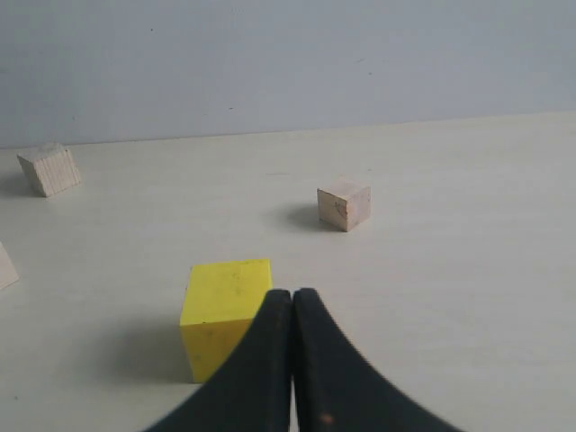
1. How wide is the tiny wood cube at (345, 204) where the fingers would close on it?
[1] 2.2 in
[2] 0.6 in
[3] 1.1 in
[1]
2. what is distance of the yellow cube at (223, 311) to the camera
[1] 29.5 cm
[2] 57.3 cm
[1]
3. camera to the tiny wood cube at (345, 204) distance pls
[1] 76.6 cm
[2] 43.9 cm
[2]
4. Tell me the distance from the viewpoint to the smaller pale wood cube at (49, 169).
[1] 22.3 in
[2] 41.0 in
[1]
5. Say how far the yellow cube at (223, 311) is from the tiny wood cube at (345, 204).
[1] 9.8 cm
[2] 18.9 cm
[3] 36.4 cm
[2]
